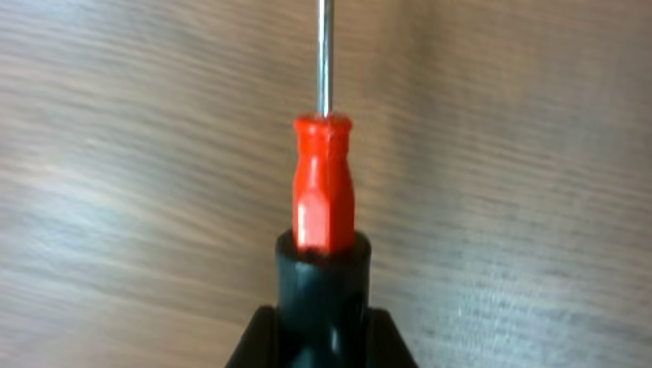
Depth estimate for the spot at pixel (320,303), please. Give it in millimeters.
~79 millimeters
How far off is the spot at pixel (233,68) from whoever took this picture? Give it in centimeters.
~10.1 centimeters
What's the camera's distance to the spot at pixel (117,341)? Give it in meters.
~0.134 meters
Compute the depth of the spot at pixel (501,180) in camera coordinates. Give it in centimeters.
~10.7 centimeters
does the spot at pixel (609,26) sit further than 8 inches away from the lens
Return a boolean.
False
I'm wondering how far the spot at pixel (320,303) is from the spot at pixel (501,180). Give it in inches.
~2.2 inches
